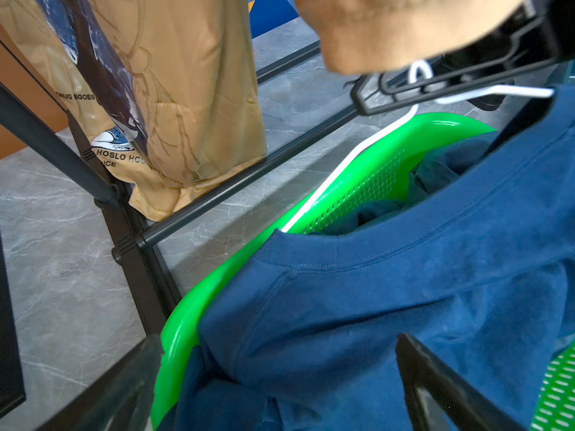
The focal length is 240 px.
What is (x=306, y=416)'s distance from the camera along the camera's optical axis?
0.154m

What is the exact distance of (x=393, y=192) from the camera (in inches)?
11.98

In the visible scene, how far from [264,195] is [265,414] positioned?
0.763ft

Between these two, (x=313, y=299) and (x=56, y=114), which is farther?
(x=56, y=114)

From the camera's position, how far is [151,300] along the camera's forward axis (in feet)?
0.780

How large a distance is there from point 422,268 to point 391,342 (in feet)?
0.159

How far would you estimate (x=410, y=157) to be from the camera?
0.280 m

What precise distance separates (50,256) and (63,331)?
0.318 ft

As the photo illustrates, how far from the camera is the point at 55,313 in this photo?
0.886 feet

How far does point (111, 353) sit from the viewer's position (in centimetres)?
25.3

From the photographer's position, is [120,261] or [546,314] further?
[120,261]

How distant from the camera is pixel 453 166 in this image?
23.3cm

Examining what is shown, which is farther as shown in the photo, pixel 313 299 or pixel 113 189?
pixel 113 189

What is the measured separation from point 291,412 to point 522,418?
138 millimetres

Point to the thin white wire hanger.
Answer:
[336,172]

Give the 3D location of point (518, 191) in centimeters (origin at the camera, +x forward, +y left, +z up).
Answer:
(14.4, -13.4, 1.3)

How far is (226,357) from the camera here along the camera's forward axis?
169mm

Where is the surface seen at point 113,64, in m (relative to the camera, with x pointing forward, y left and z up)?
(0.213, 0.159, 0.129)
